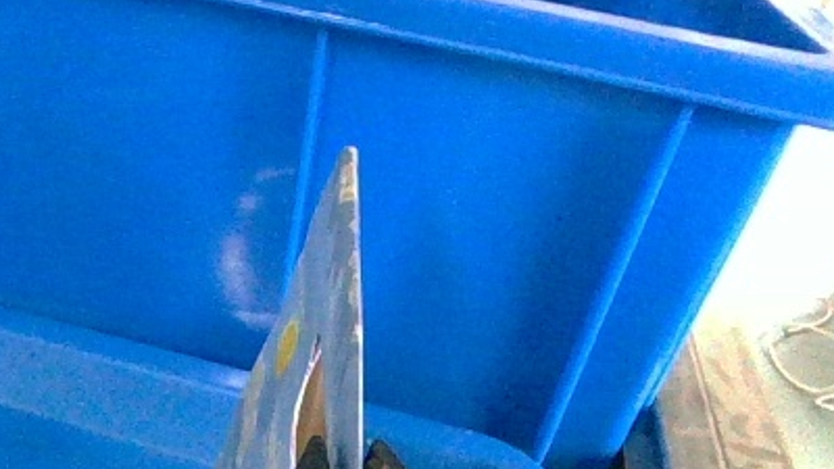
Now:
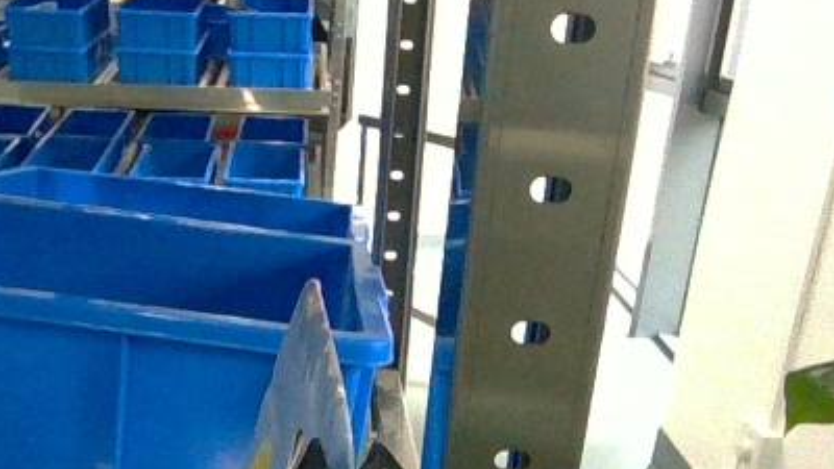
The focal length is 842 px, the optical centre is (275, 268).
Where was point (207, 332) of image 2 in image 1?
[493, 28]
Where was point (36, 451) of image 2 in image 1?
[159, 217]
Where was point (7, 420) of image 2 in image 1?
[111, 162]
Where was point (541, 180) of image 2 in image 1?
out of view
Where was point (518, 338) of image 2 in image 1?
out of view
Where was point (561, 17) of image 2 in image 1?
out of view
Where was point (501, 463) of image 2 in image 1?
out of view
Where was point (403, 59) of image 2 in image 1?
out of view
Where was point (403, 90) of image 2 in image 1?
out of view
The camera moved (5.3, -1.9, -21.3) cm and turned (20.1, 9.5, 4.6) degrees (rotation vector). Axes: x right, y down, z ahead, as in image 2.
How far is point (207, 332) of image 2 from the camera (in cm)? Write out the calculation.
In image 1: (493, 28)
Lens distortion: small
Corrected for the turn = (493, 28) rotated by (-20.1, -9.5, -4.6) degrees = (335, 322)
Parallax in x = 335 - 207 = 128 px
Pixels from centre = 335 - 275 = 60 px
Depth = (focal length * move right - pixels from centre * move ahead) / parallax = (842 * 5.3 - 60 * (-21.3)) / 128 = (4462.6 - (-1278)) / 128 = 5740.6 / 128 = 44.8 cm
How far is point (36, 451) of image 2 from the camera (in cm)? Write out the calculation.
In image 1: (159, 217)
Lens distortion: small
Corrected for the turn = (159, 217) rotated by (-20.1, -9.5, -4.6) degrees = (11, 541)
Parallax in y = 541 - 451 = 90 px
Pixels from centre = 541 - 268 = 273 px
Depth = (focal length * move down - pixels from centre * move ahead) / parallax = (842 * (-1.9) - 273 * (-21.3)) / 90 = (-1599.8 - (-5814.9)) / 90 = 4215.1 / 90 = 46.8 cm
